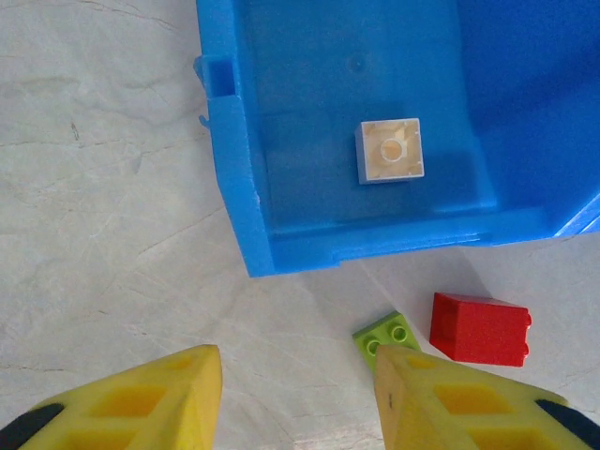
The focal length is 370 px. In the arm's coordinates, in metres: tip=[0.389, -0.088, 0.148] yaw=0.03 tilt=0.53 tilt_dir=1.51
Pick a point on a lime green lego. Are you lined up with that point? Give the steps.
Lime green lego: pixel (390, 330)
Where the gripper would land: (284, 300)
Offset right in the image ≈ 0.061 m
Offset up in the image ≈ -0.016 m
Image right, in the arm's axes = (cos(yaw), sin(yaw)) = (cos(0.03), sin(0.03)) = (1.000, 0.030)
Image up, in the arm's axes = (-sin(yaw), cos(yaw)) = (-0.030, 1.000)
Move = offset right × image right + offset up × image up = 0.061 × (1.000, 0.030) + (-0.016) × (-0.030, 1.000) = (0.061, -0.014) m
New position = tip + move = (0.389, -0.088) + (0.061, -0.014) = (0.450, -0.102) m
Length of the move = √(0.061² + (-0.014)²) = 0.063 m
Lined up (within 0.02 m)? 0.063 ≥ 0.02, so no
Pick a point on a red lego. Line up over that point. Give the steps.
Red lego: pixel (482, 330)
Where the gripper would land: (284, 300)
Offset right in the image ≈ 0.104 m
Offset up in the image ≈ -0.013 m
Image right, in the arm's axes = (cos(yaw), sin(yaw)) = (cos(0.03), sin(0.03)) = (1.000, 0.030)
Image up, in the arm's axes = (-sin(yaw), cos(yaw)) = (-0.030, 1.000)
Move = offset right × image right + offset up × image up = 0.104 × (1.000, 0.030) + (-0.013) × (-0.030, 1.000) = (0.104, -0.010) m
New position = tip + move = (0.389, -0.088) + (0.104, -0.010) = (0.493, -0.098) m
Length of the move = √(0.104² + (-0.010)²) = 0.104 m
Lined up to begin with (within 0.02 m)? 0.104 ≥ 0.02, so no
